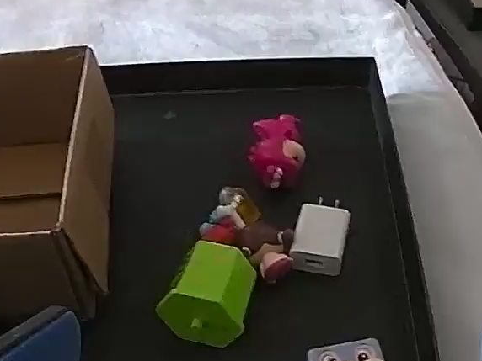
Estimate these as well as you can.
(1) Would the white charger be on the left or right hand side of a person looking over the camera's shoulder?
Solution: right
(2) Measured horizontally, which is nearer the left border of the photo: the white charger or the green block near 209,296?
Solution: the green block
